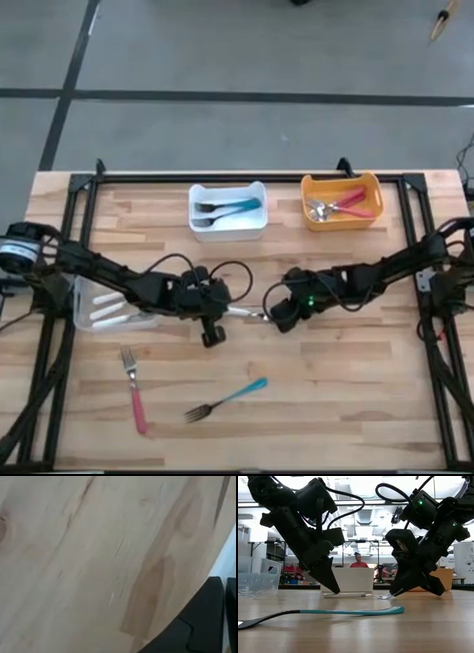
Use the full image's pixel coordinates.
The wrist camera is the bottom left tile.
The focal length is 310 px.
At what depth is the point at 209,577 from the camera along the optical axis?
0.360 ft

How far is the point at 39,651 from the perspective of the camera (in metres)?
0.126

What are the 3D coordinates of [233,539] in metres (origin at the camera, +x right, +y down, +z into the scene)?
(0.044, -0.009, 0.114)

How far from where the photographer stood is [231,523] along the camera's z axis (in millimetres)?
119

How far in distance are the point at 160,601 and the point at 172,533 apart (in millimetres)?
27

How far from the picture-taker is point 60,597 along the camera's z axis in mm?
129

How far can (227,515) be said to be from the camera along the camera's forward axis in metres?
0.120

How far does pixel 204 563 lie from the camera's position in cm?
11.9

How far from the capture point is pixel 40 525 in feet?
0.447

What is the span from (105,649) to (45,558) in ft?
0.139

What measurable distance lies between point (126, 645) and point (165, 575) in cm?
2.9

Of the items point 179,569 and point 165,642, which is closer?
point 165,642

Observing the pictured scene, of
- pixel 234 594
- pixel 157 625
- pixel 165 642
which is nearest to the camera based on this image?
pixel 165 642

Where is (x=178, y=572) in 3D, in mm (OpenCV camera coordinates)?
(23, 3, 120)

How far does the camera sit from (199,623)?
2.75 inches

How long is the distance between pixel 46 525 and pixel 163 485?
50 mm

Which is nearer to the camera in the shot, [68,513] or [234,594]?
[234,594]

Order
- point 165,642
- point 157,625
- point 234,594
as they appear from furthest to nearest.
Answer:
point 157,625 > point 234,594 > point 165,642

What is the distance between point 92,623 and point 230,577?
0.054m

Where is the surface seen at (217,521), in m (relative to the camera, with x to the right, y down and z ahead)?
(0.039, -0.017, 0.121)

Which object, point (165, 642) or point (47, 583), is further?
point (47, 583)

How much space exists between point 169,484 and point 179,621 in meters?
0.073

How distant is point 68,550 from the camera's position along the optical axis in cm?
13.2
